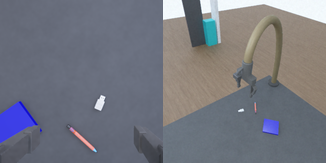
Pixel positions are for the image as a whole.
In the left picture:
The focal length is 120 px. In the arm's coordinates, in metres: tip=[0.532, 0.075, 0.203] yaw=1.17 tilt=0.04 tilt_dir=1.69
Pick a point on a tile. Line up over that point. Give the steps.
Tile: at (11, 122)
Spot straight below the gripper: (90, 102)
Gap right in the picture ≈ -0.189 m
Gap up in the picture ≈ -0.045 m
Picture right, in the arm's axes = (cos(yaw), sin(yaw)) = (cos(1.17), sin(1.17)) = (0.390, 0.921)
Picture up, in the arm's axes = (-sin(yaw), cos(yaw)) = (-0.921, 0.390)
Move = gap right × picture right + gap up × picture up = -0.189 × (0.390, 0.921) + (-0.045) × (-0.921, 0.390) = (-0.032, -0.192) m
Goal = tip + move = (0.532, 0.075) + (-0.032, -0.192) = (0.500, -0.117) m
Distance to move = √((-0.032)² + (-0.192)²) = 0.195 m
Lined up before moving (within 0.02 m)? 0.195 ≥ 0.02, so no
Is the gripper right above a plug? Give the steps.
Plug: at (100, 103)
Spot straight below the gripper: (90, 102)
Gap right in the picture ≈ 0.023 m
Gap up in the picture ≈ 0.000 m
Picture right, in the arm's axes = (cos(yaw), sin(yaw)) = (cos(1.17), sin(1.17)) = (0.390, 0.921)
Picture up, in the arm's axes = (-sin(yaw), cos(yaw)) = (-0.921, 0.390)
Move = gap right × picture right + gap up × picture up = 0.023 × (0.390, 0.921) + 0.000 × (-0.921, 0.390) = (0.009, 0.021) m
Goal = tip + move = (0.532, 0.075) + (0.009, 0.021) = (0.541, 0.096) m
Distance to move = √(0.009² + 0.021²) = 0.023 m
Lined up (within 0.02 m)? 0.023 ≥ 0.02, so no
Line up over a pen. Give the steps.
Pen: at (81, 138)
Spot straight below the gripper: (90, 102)
Gap right in the picture ≈ -0.022 m
Gap up in the picture ≈ -0.086 m
Picture right, in the arm's axes = (cos(yaw), sin(yaw)) = (cos(1.17), sin(1.17)) = (0.390, 0.921)
Picture up, in the arm's axes = (-sin(yaw), cos(yaw)) = (-0.921, 0.390)
Move = gap right × picture right + gap up × picture up = -0.022 × (0.390, 0.921) + (-0.086) × (-0.921, 0.390) = (0.071, -0.054) m
Goal = tip + move = (0.532, 0.075) + (0.071, -0.054) = (0.603, 0.021) m
Distance to move = √(0.071² + (-0.054)²) = 0.089 m
Lined up before moving (within 0.02 m)? 0.089 ≥ 0.02, so no
